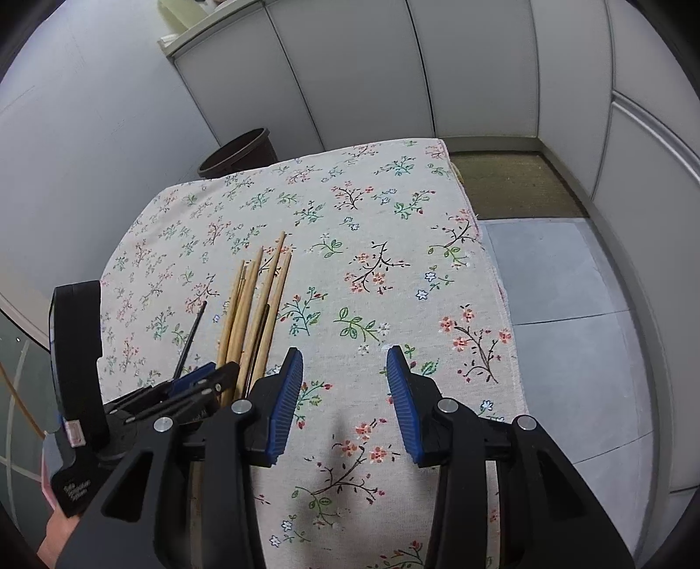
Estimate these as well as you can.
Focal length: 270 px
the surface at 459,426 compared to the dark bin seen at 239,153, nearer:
the surface at 459,426
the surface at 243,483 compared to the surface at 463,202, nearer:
the surface at 243,483
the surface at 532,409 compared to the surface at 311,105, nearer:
the surface at 532,409
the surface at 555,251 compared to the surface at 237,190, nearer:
the surface at 237,190
